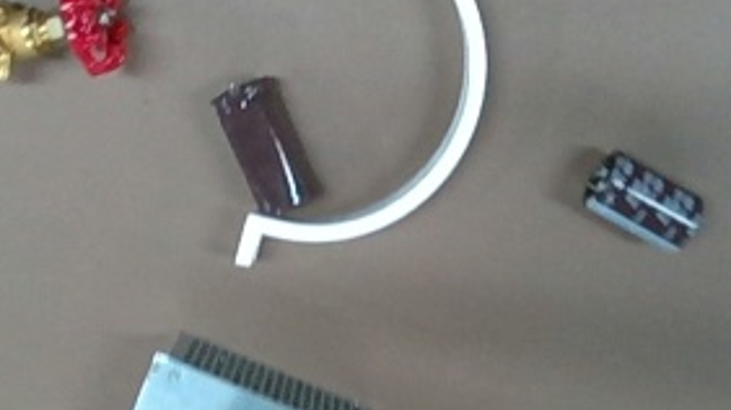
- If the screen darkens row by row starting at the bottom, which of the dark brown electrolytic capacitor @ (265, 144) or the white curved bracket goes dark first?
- The white curved bracket.
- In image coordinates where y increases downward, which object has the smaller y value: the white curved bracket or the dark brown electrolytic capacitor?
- The dark brown electrolytic capacitor.
